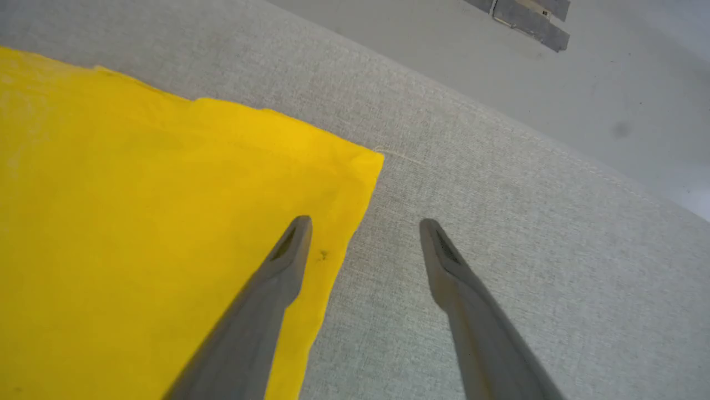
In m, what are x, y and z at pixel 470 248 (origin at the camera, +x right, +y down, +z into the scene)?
(0.061, 0.027, 0.145)

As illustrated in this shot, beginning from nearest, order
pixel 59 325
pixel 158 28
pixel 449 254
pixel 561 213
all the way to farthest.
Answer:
pixel 449 254
pixel 59 325
pixel 158 28
pixel 561 213

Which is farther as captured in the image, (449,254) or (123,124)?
(123,124)

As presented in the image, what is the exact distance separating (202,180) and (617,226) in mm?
241

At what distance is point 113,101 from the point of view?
0.406 feet

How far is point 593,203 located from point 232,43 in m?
0.228

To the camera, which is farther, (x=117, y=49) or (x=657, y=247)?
(x=657, y=247)

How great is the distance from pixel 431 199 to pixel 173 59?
14.8 cm

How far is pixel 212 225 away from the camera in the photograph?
0.414 feet

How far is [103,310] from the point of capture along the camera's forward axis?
114mm

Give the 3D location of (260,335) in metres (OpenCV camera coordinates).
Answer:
(-0.022, 0.033, 0.064)

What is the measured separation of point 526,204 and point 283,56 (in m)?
0.157

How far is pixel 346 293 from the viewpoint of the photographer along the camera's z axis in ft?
0.431

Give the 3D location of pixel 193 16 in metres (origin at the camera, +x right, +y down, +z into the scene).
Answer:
(-0.085, -0.095, 0.139)

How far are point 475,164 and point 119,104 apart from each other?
182mm

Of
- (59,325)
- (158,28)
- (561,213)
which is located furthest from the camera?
(561,213)

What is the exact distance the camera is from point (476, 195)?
150 millimetres

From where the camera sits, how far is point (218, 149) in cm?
13.1

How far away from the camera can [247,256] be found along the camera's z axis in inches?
5.01

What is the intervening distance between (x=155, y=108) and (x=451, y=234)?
0.158 meters

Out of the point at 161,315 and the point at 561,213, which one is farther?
the point at 561,213

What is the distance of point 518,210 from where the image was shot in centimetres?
15.3

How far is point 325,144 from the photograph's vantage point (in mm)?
139
